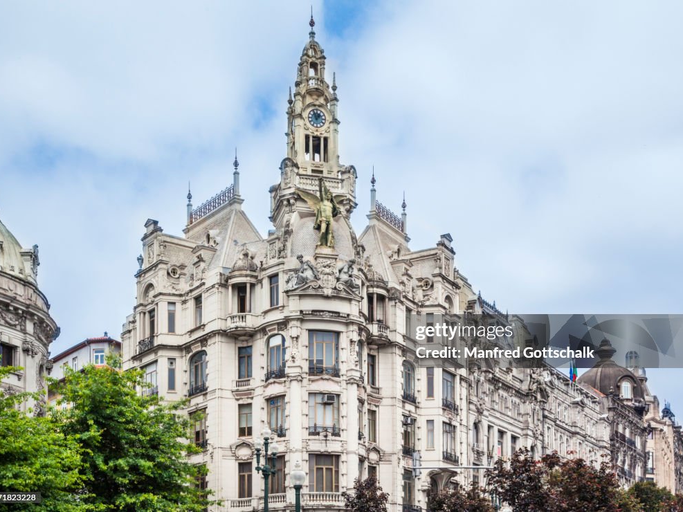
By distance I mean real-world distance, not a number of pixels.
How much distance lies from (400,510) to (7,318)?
29737 mm

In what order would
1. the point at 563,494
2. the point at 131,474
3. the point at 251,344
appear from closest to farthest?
the point at 131,474 → the point at 563,494 → the point at 251,344

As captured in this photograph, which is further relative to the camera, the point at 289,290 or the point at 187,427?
the point at 289,290

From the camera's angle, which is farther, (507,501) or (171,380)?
(171,380)

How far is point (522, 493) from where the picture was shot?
64.4m

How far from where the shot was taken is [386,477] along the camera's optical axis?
77.5m

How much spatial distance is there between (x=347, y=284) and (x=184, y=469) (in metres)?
22.6

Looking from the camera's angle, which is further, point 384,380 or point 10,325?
point 384,380

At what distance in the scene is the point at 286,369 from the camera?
2871 inches

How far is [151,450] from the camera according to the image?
177ft

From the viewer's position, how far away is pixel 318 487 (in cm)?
7156

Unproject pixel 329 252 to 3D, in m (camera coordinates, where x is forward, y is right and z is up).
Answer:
(76.06, -0.74, 0.24)

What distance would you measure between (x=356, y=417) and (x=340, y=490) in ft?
15.0

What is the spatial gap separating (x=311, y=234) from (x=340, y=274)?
4.70 meters

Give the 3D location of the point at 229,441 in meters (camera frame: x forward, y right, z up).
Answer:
(74.97, -6.92, -11.47)

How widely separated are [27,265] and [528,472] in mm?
28196

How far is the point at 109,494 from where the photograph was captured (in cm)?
5330

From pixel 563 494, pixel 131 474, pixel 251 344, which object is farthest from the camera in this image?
pixel 251 344

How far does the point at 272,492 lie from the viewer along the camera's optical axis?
237 ft

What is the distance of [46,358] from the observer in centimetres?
6418

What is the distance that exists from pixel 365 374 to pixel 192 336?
454 inches

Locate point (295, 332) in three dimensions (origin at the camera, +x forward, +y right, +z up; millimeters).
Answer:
(73239, -2795, -4609)

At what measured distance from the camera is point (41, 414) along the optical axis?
6400 centimetres
